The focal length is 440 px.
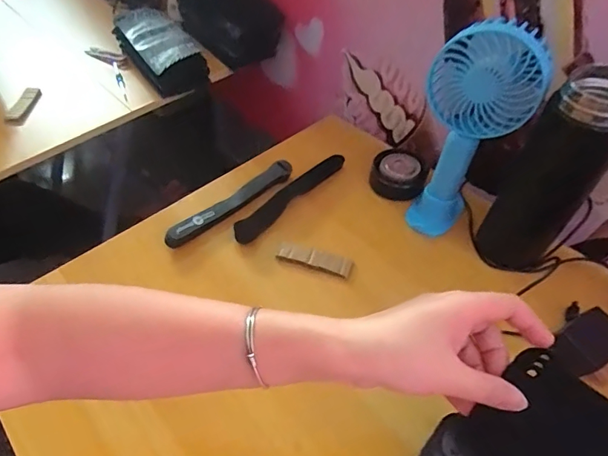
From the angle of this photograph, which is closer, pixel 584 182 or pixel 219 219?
pixel 584 182

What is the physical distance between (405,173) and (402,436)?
33.6 centimetres

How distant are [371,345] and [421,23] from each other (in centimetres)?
52.3

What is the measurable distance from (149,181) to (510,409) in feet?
2.921

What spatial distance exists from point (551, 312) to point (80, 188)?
911mm

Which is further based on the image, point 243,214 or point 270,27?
point 270,27

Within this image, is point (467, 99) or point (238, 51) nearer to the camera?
point (467, 99)

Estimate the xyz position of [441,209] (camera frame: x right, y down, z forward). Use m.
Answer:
(0.160, -0.018, 0.573)

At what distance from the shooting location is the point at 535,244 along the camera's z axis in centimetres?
52.6

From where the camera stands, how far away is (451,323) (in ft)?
0.914

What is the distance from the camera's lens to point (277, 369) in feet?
0.880

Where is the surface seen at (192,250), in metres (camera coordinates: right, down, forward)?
(-0.148, 0.030, 0.552)

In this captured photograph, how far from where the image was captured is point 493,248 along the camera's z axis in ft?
1.802

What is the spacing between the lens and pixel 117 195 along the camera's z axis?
97.8cm

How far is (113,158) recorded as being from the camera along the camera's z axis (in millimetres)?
937

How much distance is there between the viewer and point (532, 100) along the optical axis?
469 millimetres

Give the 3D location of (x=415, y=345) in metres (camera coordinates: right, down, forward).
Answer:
(0.063, 0.070, 0.264)

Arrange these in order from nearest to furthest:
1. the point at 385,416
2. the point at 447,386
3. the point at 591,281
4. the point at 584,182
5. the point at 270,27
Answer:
the point at 447,386
the point at 385,416
the point at 584,182
the point at 591,281
the point at 270,27

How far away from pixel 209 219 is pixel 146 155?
49.6 cm

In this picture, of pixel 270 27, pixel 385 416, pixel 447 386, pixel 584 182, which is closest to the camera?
pixel 447 386

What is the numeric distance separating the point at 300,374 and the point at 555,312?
0.347 meters

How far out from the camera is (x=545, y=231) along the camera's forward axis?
0.519 metres

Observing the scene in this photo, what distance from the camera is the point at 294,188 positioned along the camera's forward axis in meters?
0.600
